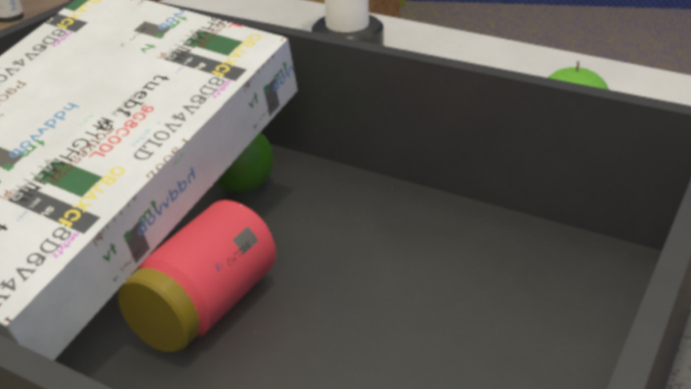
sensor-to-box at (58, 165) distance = 53.9cm
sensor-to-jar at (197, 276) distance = 53.2cm
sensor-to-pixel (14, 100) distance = 59.1cm
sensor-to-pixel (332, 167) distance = 74.1cm
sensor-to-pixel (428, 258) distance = 62.6cm
